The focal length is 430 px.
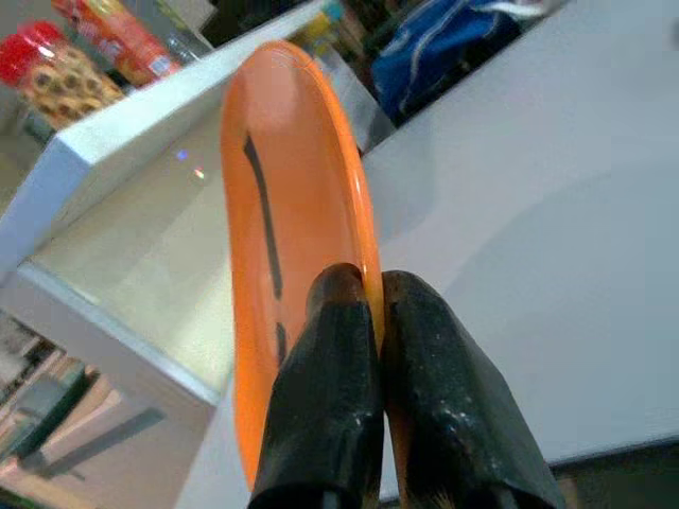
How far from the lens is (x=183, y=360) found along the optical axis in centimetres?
52.9

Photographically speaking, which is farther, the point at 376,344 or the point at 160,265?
the point at 160,265

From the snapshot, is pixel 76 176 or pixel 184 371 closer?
pixel 76 176

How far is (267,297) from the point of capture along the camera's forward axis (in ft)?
0.708

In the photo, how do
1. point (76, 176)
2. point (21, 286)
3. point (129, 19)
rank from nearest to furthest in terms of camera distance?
point (76, 176)
point (21, 286)
point (129, 19)

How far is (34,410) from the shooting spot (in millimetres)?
882

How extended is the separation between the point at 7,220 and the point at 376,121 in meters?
0.678

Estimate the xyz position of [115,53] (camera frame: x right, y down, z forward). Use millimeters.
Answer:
(-287, -248, 544)

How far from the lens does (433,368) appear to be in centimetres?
6.2

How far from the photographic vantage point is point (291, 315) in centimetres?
18.5

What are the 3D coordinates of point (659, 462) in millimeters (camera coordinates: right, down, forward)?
(128, 86, 173)

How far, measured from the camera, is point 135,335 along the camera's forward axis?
49.9 cm

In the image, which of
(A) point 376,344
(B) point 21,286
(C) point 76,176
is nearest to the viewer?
(A) point 376,344

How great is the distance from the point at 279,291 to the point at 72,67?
1.492 ft

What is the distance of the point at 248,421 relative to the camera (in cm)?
23.6

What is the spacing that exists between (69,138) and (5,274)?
0.194 m

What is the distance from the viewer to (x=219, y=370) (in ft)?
1.825

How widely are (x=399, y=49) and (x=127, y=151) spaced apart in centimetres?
56.9

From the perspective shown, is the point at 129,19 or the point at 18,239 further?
the point at 129,19

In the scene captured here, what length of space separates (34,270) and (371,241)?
0.492 m

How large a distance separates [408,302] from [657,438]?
0.569 feet

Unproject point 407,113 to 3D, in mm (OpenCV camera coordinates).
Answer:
(136, -272, 867)

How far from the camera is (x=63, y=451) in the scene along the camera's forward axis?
85.1cm
